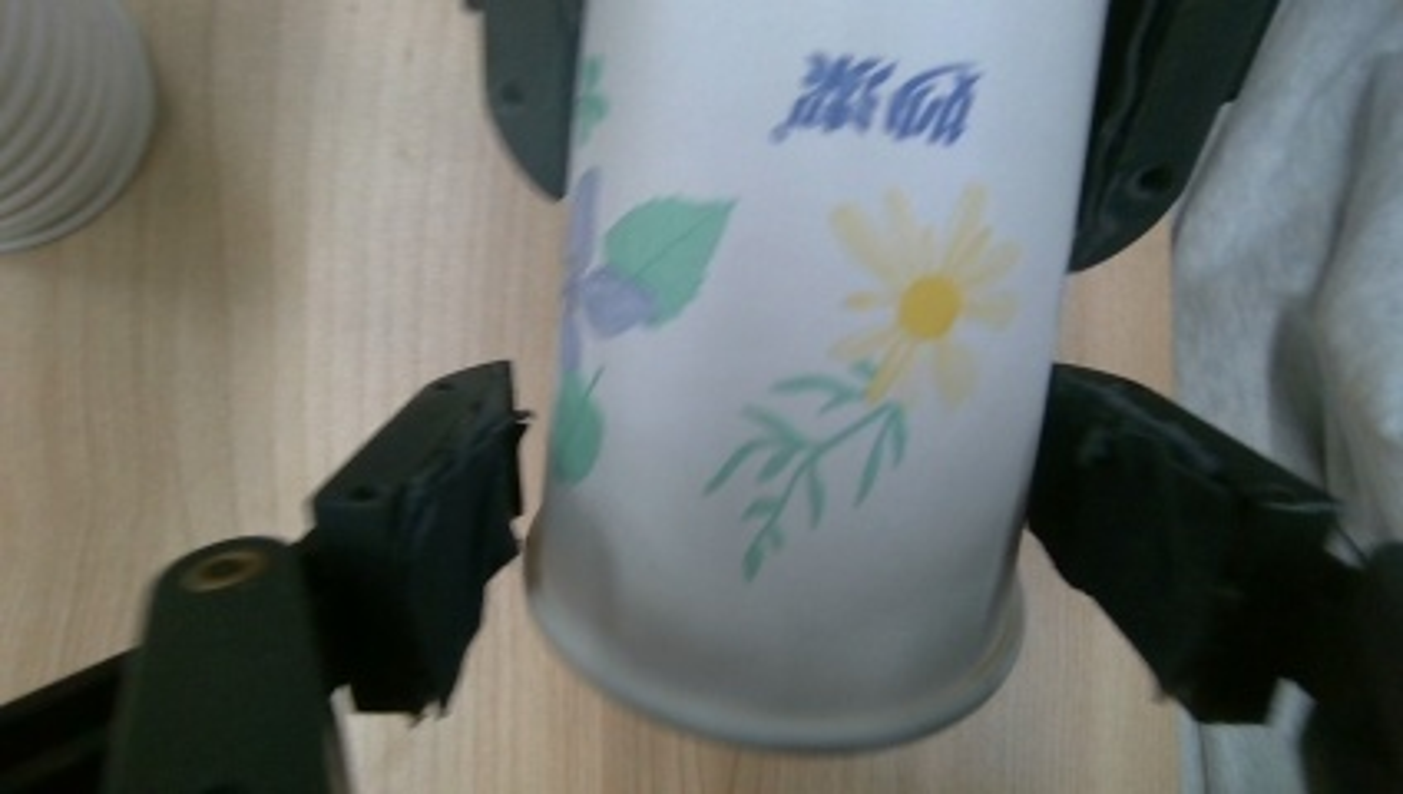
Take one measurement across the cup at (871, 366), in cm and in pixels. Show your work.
True span ≈ 4.9 cm
Edges: (564, 333), (1044, 385)
Span in pixels = √((1044 - 564)² + (385 - 333)²) = 483 px
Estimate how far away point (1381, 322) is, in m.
0.184
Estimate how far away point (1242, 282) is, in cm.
21.5
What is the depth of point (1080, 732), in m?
0.190
